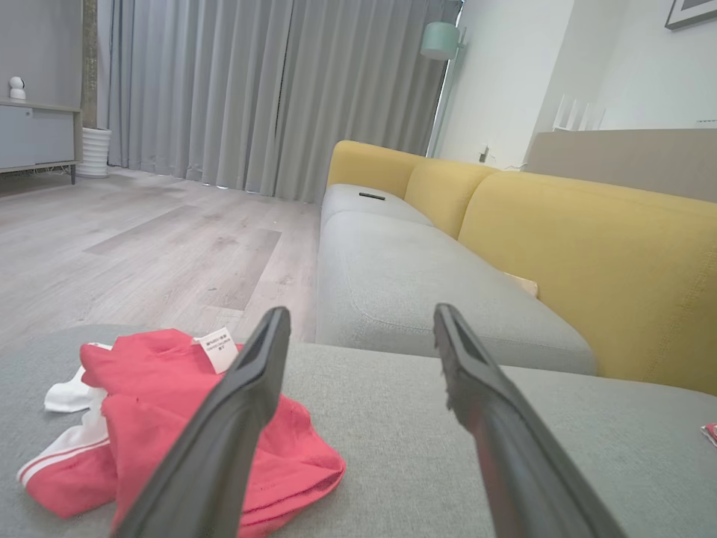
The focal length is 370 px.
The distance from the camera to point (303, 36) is 3.35 m.
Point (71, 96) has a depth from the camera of 2.81 m.
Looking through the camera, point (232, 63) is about 3.36 m away.
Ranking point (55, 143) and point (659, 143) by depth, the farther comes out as point (55, 143).
